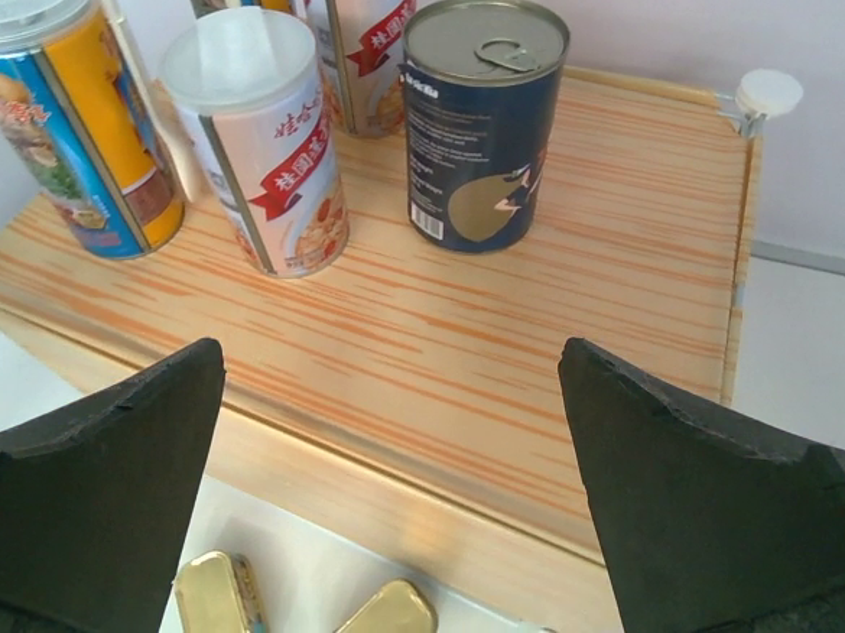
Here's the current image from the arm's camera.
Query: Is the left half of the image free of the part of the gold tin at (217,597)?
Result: no
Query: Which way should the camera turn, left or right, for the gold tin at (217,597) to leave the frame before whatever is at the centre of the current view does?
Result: right
